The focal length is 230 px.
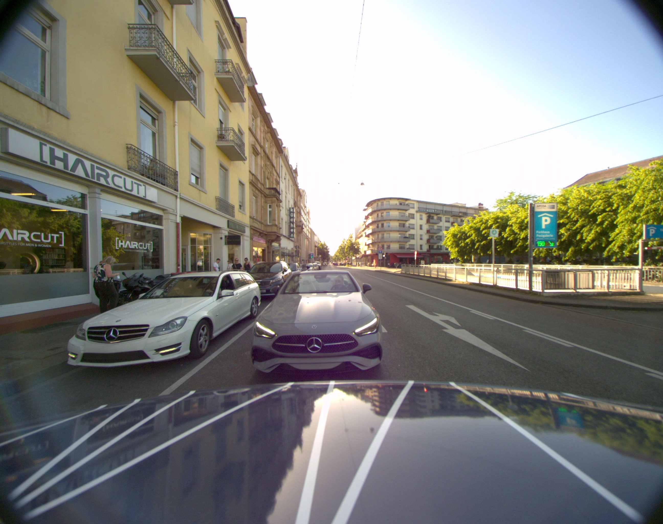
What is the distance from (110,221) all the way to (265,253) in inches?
643

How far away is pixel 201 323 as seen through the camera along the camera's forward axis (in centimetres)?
408

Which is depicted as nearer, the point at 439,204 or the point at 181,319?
the point at 181,319

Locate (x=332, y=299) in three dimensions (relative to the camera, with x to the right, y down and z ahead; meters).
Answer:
(-0.01, 0.66, 4.43)

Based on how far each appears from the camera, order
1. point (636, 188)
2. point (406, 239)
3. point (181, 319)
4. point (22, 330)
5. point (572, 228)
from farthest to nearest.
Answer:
point (406, 239)
point (572, 228)
point (636, 188)
point (22, 330)
point (181, 319)

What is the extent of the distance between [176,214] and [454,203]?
84.1m

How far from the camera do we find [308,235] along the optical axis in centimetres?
6939

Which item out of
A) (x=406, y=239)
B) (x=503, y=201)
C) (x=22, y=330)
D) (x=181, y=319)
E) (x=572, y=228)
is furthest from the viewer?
(x=406, y=239)

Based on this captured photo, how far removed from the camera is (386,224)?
61323mm

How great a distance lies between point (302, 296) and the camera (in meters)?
5.41

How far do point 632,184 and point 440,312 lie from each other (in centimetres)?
1736

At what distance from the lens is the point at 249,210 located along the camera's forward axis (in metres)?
19.0

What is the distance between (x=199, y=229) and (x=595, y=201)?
1156 inches

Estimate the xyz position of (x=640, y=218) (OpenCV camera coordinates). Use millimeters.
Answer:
(18479, -2784, 13971)

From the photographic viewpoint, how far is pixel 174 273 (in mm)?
9984

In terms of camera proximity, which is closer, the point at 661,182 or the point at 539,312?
the point at 539,312

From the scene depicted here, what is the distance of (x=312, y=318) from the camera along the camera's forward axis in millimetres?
3253

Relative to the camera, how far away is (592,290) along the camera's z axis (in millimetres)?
9555

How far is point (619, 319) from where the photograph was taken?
6649 millimetres

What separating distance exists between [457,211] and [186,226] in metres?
75.3

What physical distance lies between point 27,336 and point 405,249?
61.6m

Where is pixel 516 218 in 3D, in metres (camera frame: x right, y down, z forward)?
(19.60, -4.89, 24.84)

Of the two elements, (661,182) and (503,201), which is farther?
(503,201)
